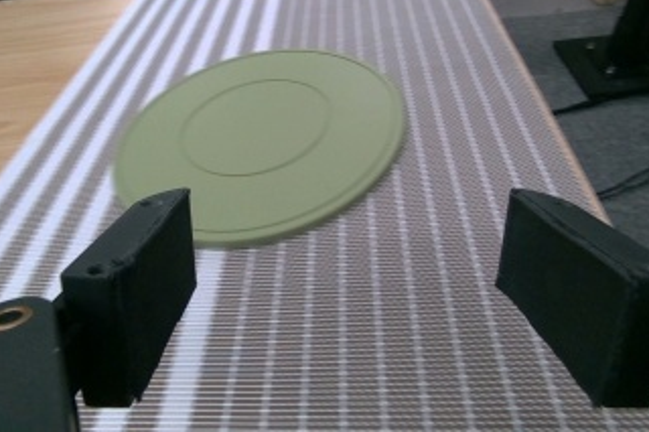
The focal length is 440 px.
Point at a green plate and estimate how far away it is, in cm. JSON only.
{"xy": [272, 132], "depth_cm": 23.7}
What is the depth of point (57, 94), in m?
0.318
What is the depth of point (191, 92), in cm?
28.1
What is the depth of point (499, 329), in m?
0.150
